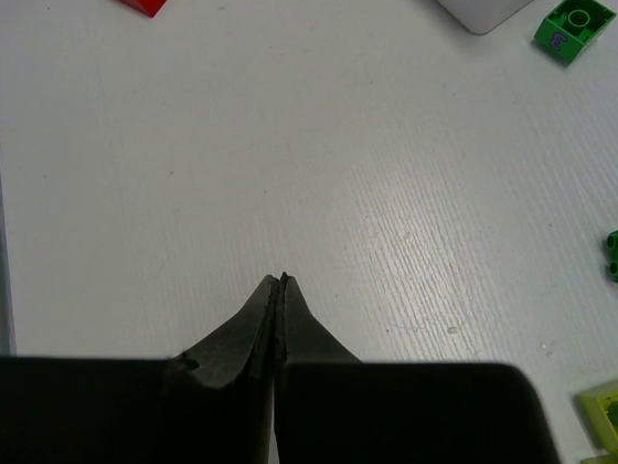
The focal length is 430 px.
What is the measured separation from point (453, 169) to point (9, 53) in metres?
0.376

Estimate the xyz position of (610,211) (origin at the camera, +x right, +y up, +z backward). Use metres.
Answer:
(0.190, 0.013, -0.274)

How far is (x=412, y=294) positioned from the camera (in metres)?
0.274

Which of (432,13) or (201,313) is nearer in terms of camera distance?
(201,313)

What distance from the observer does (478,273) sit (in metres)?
0.273

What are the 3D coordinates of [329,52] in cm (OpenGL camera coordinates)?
(1.5, 13.5, -32.6)

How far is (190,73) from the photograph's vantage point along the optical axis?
1.100 ft

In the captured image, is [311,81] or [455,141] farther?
[311,81]

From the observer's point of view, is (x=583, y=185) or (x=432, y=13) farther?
(x=432, y=13)

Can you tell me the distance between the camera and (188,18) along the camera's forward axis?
349mm

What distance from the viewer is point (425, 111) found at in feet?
1.002

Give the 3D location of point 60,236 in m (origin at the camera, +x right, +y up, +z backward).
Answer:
(-0.183, -0.004, -0.311)

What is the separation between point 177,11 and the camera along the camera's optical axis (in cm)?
35.3

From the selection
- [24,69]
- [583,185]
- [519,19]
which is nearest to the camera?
[583,185]

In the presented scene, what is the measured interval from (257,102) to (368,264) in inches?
5.74

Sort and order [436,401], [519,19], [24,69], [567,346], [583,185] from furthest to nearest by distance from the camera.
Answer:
[24,69] → [519,19] → [583,185] → [567,346] → [436,401]

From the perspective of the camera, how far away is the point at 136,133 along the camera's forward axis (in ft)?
1.072

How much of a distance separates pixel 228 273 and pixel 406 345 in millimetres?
124

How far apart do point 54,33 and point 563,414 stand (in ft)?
1.537

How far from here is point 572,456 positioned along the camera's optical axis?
0.241m

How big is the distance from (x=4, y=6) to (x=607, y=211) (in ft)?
1.656

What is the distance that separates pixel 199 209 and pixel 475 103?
0.677 ft

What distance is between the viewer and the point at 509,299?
267mm
